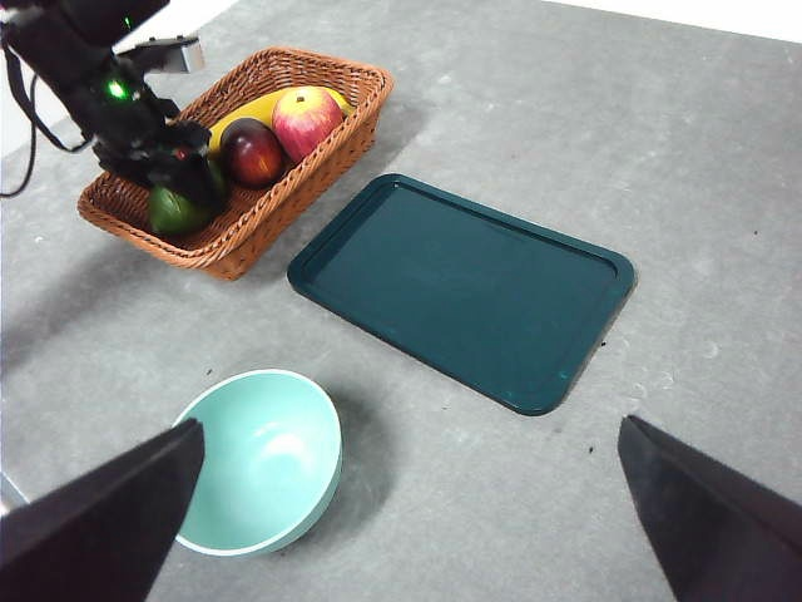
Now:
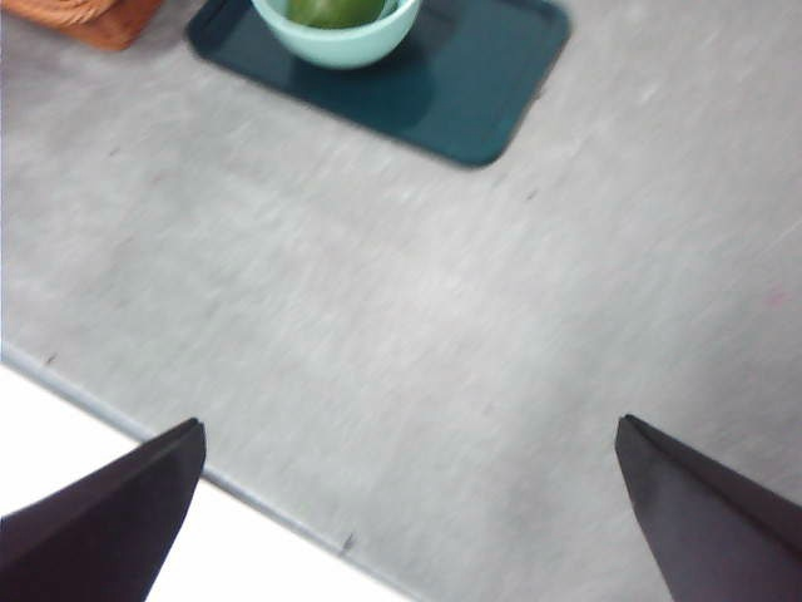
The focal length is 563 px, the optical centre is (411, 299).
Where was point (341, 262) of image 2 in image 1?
[392, 503]
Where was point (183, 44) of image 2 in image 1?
[284, 277]
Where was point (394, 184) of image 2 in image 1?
[452, 424]
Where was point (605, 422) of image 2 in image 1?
out of view
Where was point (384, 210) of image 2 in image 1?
[440, 450]
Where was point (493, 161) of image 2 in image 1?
[551, 409]
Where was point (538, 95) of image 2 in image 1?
[601, 344]
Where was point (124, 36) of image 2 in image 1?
[238, 270]
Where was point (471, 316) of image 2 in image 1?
[520, 584]
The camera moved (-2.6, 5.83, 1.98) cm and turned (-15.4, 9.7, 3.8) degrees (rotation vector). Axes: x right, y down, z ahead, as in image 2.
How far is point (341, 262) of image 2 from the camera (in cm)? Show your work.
Same point in image 1: (392, 503)
Lens distortion: small
With the camera's turn undone = (392, 503) rotated by (15.4, -9.7, -3.8) degrees = (307, 349)
Disparity in y = 349 - 262 = 87 px
Pixels from centre = 349 - 299 = 50 px
Depth = (focal length * move down - pixels from centre * move ahead) / disparity = (563 * 5.83 - 50 * 1.98) / 87 = (3282.29 - 99) / 87 = 3183.29 / 87 = 36.6 cm
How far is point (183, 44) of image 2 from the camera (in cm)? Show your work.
Same point in image 1: (284, 277)
Lens distortion: small
With the camera's turn undone = (284, 277) rotated by (15.4, -9.7, -3.8) degrees = (163, 127)
Disparity in y = 127 - 44 = 83 px
Pixels from centre = 127 - 299 = -172 px
Depth = (focal length * move down - pixels from centre * move ahead) / disparity = (563 * 5.83 - (-172) * 1.98) / 83 = (3282.29 - (-340.56)) / 83 = 3622.85 / 83 = 43.6 cm
